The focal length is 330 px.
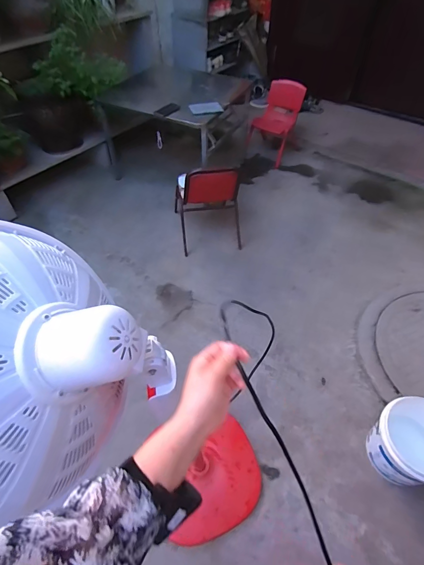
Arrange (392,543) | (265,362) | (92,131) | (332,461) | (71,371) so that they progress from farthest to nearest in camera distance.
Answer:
1. (92,131)
2. (265,362)
3. (332,461)
4. (392,543)
5. (71,371)

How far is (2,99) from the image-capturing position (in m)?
1.752

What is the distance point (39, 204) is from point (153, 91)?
1.085 meters

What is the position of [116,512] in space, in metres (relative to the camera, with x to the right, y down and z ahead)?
(-0.097, 0.234, 0.340)

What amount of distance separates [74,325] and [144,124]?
2.221m

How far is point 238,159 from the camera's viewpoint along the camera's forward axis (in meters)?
2.513

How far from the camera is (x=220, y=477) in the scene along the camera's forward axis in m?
1.163

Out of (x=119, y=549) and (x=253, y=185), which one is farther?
(x=253, y=185)

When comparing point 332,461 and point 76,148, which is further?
point 76,148

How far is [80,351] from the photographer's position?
486 millimetres

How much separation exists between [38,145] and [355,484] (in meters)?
2.381

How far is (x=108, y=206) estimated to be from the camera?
7.179 feet

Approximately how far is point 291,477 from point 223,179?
128.5 centimetres

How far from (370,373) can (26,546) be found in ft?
4.691

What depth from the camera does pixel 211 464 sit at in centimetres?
117.9

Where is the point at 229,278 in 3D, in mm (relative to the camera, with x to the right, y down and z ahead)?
(98, -21, 1841)

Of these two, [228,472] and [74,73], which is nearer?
[228,472]

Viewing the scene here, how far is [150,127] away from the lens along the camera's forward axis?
2.418 m

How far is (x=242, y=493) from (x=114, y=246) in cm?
141.5

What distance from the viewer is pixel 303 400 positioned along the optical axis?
4.546ft

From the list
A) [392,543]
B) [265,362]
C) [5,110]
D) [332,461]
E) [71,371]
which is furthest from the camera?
[5,110]

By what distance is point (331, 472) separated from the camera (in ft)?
4.115

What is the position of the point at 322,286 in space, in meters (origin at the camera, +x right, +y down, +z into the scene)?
(0.569, 0.022, 1.718)
